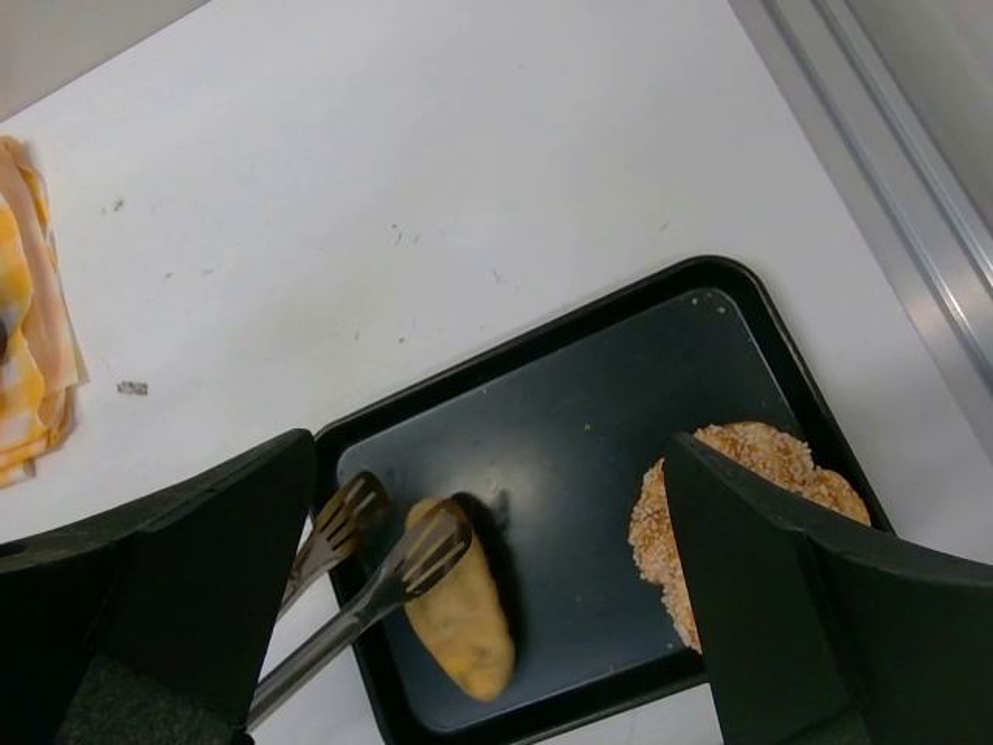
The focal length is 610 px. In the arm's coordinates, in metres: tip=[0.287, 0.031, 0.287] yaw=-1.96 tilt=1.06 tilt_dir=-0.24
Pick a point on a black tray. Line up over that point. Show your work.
Black tray: pixel (546, 427)
Spot straight below the gripper: (605, 463)
Gap right in the picture ≈ -0.039 m
Gap up in the picture ≈ 0.024 m
Picture right, in the arm's axes = (cos(yaw), sin(yaw)) = (cos(-1.96), sin(-1.96)) = (-0.379, -0.925)
Picture up, in the arm's axes = (-sin(yaw), cos(yaw)) = (0.925, -0.379)
Move = gap right · picture right + gap up · picture up = -0.039 · (-0.379, -0.925) + 0.024 · (0.925, -0.379) = (0.037, 0.027) m
Target = tip + move = (0.287, 0.031) + (0.037, 0.027) = (0.324, 0.058) m
Length of the move = √(0.037² + 0.027²) = 0.046 m
Already lined up (within 0.02 m)? 0.046 ≥ 0.02, so no
